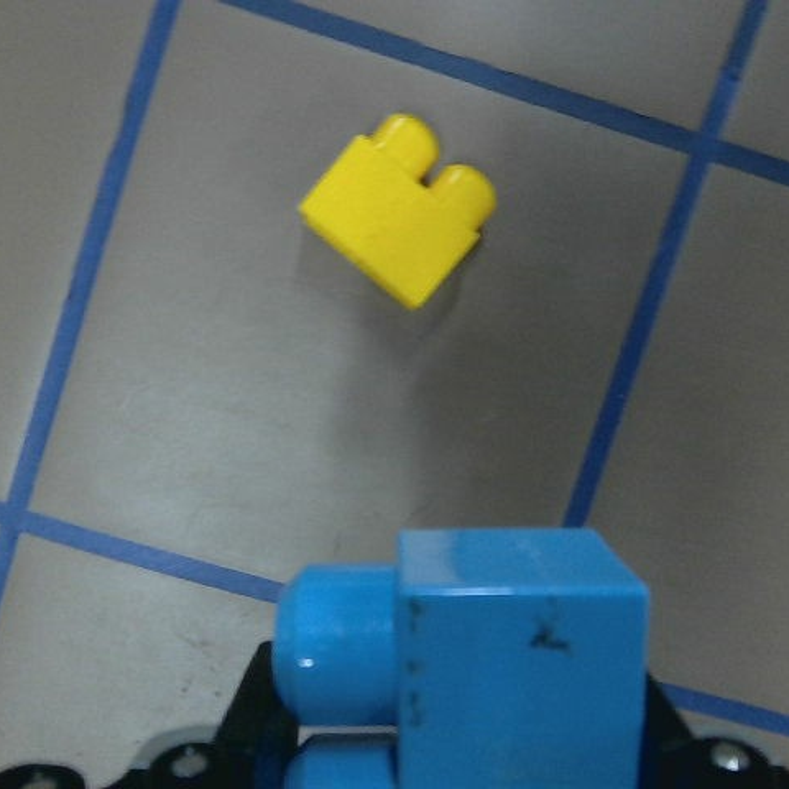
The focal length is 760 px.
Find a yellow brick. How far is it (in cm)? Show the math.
Location: (400, 212)
Endpoints: (340, 153), (464, 256)
Size in the image = √((464 - 340)² + (256 - 153)²) = 161 px
Physical size ≈ 6.3 cm
Depth = focal length · physical size / size in the image = 760 · 6.3 / 161 = 29.7 cm
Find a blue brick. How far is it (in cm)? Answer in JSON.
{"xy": [503, 659], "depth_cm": 11.6}
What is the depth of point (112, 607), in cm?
34.3
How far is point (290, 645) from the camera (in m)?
0.13
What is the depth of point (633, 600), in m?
0.12
